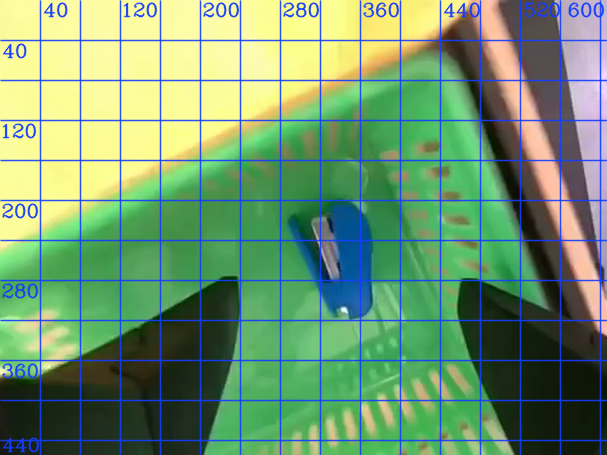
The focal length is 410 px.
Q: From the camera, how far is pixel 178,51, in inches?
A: 6
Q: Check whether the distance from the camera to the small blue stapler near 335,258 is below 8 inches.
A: yes
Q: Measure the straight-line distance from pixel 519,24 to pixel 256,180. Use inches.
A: 4
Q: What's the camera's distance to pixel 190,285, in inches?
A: 6
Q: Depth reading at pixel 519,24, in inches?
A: 6
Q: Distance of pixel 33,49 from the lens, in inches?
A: 6
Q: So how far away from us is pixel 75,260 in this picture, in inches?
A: 6
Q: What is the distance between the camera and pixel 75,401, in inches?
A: 2
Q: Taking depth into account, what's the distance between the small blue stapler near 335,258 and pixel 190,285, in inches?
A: 2
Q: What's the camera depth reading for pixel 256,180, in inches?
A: 6
